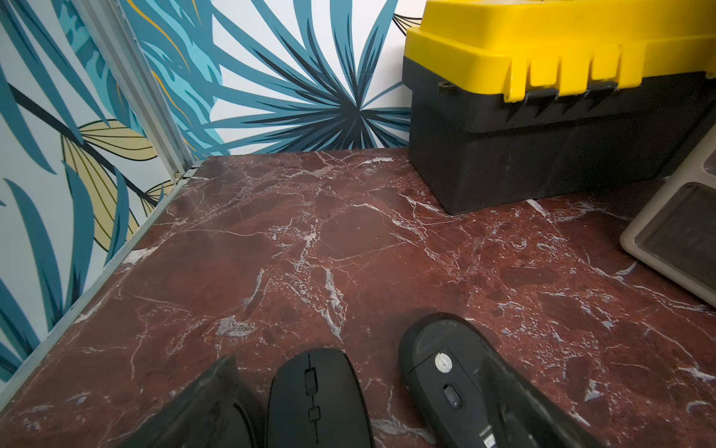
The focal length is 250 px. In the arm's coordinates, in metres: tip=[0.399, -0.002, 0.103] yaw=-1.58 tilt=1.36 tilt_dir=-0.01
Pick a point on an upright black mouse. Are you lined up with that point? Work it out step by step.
Upright black mouse: at (317, 396)
Where the gripper would land if lowered vertically: (358, 421)
Offset right in the image: about -0.024 m
Offset up in the image: about 0.013 m
Image right, in the arm's axes = (cos(yaw), sin(yaw)) = (cos(-1.58), sin(-1.58)) = (-0.009, -1.000)
Image up, in the arm's axes = (-sin(yaw), cos(yaw)) = (1.000, -0.009)
Move = offset right * image right + offset up * image up = -0.024 * (-0.009, -1.000) + 0.013 * (1.000, -0.009) = (0.013, 0.024) m
Goal = tip + move = (0.399, -0.002) + (0.013, 0.024) = (0.412, 0.022) m
Length of the move = sqrt(0.013^2 + 0.024^2) = 0.027 m
Lined up (within 0.02 m)? 0.027 >= 0.02, so no
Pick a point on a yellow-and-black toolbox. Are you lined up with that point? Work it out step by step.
Yellow-and-black toolbox: at (543, 77)
Where the gripper would land if lowered vertically: (358, 421)
Offset right in the image: about 0.136 m
Offset up in the image: about 0.164 m
Image right, in the arm's axes = (cos(yaw), sin(yaw)) = (cos(-1.58), sin(-1.58)) = (-0.009, -1.000)
Image up, in the arm's axes = (-sin(yaw), cos(yaw)) = (1.000, -0.009)
Move = offset right * image right + offset up * image up = 0.136 * (-0.009, -1.000) + 0.164 * (1.000, -0.009) = (0.163, -0.137) m
Goal = tip + move = (0.399, -0.002) + (0.163, -0.137) = (0.562, -0.139) m
Length of the move = sqrt(0.163^2 + (-0.137)^2) = 0.213 m
Lined up (within 0.02 m)? 0.213 >= 0.02, so no
